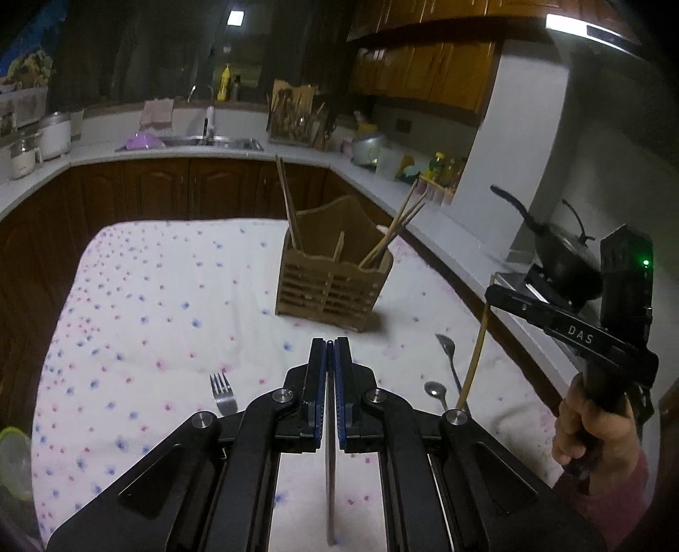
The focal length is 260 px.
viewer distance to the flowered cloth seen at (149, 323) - 30.7 cm
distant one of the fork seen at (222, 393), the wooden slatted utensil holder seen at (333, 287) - the wooden slatted utensil holder
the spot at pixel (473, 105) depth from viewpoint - 73.6 cm
